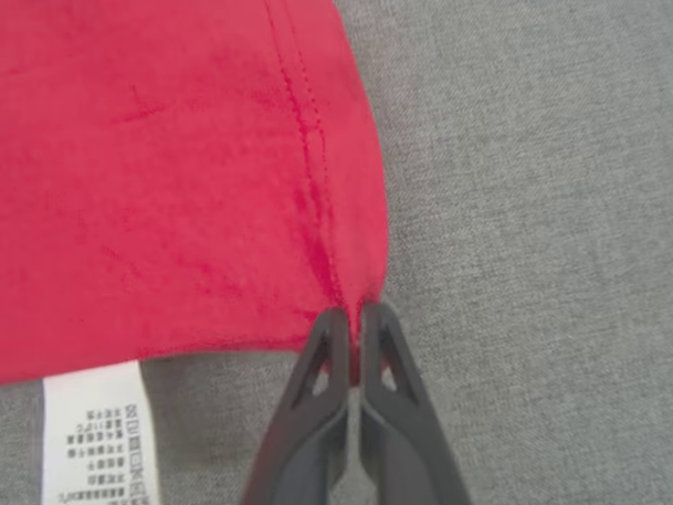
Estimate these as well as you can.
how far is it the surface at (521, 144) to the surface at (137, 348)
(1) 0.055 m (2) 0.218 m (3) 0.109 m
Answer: (3)
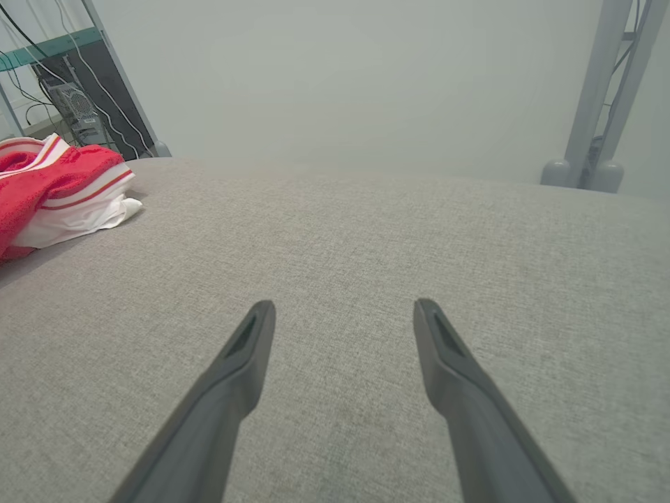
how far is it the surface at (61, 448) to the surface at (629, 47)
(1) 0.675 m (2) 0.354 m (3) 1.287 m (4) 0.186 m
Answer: (1)
